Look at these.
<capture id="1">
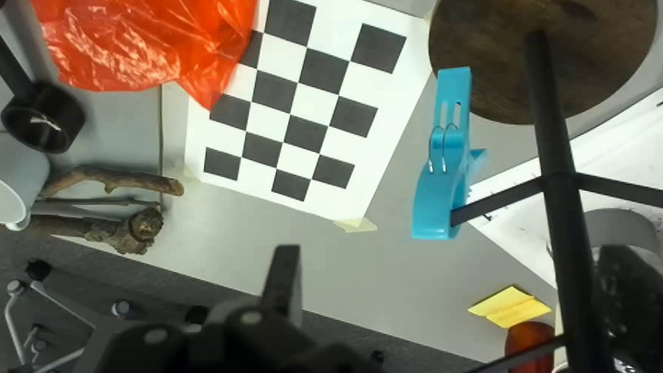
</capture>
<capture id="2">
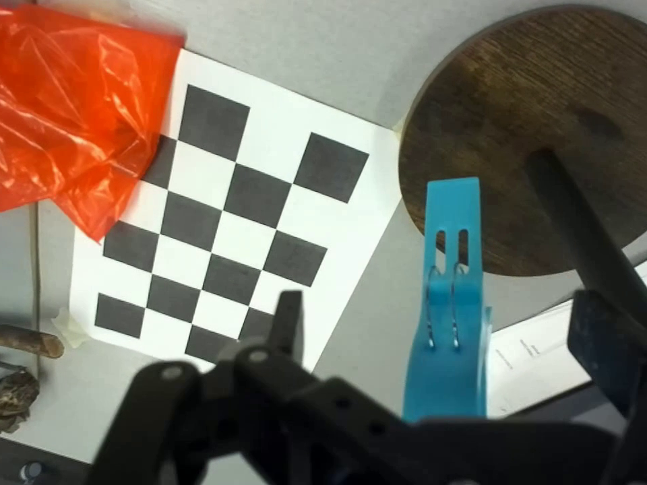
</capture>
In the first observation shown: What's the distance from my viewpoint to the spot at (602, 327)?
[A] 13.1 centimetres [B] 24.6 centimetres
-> B
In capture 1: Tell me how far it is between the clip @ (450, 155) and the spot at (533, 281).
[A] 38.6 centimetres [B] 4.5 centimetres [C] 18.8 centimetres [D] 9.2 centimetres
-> A
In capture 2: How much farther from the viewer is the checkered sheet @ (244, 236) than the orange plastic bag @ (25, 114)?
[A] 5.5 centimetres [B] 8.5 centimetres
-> A
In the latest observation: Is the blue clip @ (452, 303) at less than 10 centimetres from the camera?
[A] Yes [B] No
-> B
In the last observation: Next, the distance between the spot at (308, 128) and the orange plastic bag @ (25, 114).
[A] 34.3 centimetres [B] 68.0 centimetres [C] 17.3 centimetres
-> C
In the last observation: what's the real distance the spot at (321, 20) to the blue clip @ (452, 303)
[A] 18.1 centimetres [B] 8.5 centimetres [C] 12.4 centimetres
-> A
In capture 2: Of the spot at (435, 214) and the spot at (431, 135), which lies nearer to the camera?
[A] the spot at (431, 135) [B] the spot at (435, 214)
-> B
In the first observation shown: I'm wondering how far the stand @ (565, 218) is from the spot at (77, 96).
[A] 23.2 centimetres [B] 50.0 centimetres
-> B
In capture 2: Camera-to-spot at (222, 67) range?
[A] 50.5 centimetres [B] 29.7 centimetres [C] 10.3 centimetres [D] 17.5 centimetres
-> B
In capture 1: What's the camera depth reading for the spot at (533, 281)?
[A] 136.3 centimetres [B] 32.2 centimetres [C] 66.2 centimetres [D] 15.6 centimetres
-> C
